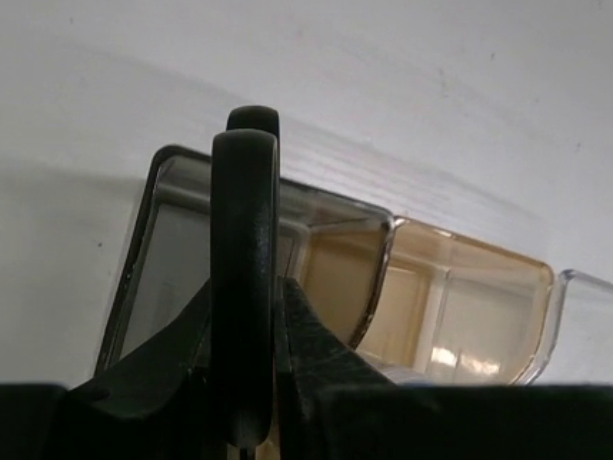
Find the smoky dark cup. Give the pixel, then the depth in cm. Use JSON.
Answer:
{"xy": [166, 269], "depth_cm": 21.9}

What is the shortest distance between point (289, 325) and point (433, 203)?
187 mm

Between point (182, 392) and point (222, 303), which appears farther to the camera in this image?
point (222, 303)

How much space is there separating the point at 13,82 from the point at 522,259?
20.0 centimetres

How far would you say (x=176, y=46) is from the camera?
0.222 m

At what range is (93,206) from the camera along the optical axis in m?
0.208

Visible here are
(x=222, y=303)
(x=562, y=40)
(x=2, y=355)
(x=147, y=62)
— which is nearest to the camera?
(x=222, y=303)

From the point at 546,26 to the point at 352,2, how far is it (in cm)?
12.3

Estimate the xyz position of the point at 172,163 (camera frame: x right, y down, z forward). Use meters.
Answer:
(-0.039, -0.019, 0.159)

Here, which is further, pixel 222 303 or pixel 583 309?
pixel 583 309

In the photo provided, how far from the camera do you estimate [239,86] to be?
0.767 ft

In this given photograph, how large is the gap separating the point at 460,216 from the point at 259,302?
204mm

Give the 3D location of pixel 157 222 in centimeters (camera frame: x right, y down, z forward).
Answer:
(-5.9, -0.3, 21.8)

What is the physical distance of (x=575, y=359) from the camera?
321mm

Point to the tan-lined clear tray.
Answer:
(466, 306)

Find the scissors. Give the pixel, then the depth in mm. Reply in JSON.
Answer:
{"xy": [246, 197], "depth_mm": 99}

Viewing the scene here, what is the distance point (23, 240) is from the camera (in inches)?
7.78

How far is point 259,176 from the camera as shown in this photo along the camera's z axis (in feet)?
0.325

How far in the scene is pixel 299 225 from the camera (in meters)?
0.239

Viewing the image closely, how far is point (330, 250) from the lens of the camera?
0.234 metres
